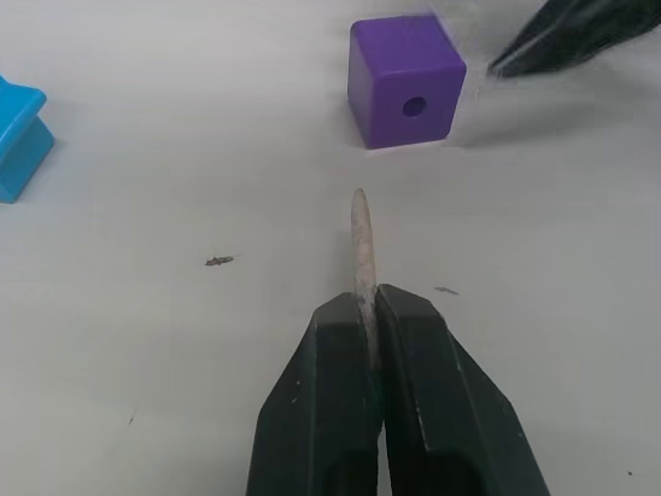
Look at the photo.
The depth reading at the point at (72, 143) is 15.8 centimeters.
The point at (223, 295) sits 12.0 centimeters from the camera.
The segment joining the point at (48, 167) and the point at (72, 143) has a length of 1.2 centimeters.
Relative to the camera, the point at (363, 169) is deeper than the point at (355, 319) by 7.0 centimeters.
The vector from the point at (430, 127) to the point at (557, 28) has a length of 4.6 centimeters.
